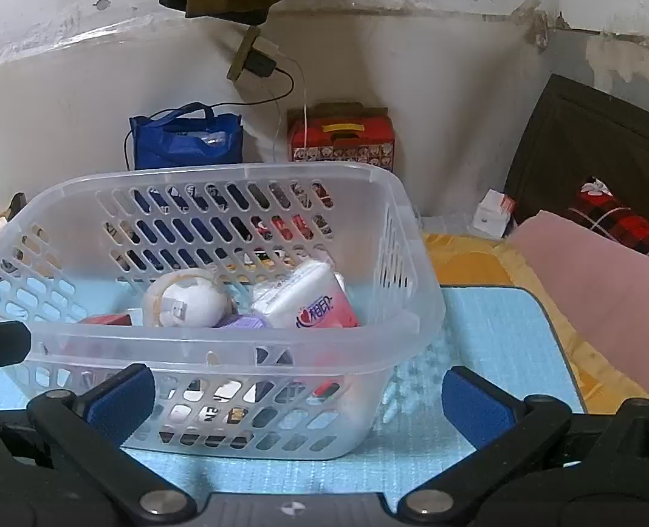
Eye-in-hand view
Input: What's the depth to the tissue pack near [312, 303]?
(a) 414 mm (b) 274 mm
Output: b
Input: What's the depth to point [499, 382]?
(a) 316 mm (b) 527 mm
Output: a
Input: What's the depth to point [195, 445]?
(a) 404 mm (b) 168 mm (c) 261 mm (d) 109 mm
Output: c
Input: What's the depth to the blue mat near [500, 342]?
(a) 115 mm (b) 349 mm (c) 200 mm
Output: b
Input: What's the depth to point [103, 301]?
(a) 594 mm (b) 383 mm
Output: b
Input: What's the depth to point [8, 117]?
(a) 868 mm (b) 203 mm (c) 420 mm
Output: a
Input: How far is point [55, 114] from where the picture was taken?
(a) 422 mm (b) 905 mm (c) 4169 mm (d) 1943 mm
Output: b
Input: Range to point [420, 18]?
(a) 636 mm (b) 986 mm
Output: b
